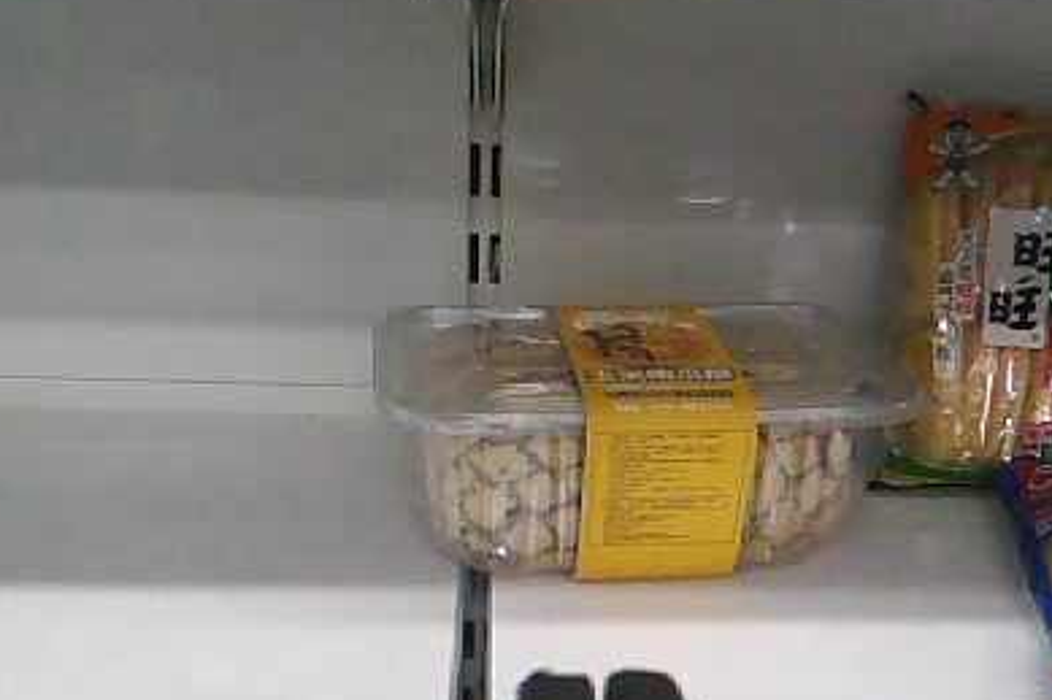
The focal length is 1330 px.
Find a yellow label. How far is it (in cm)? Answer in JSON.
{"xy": [672, 417], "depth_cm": 54.7}
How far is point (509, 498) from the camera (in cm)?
57.1
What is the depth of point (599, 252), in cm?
74.3
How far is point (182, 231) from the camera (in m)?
0.73
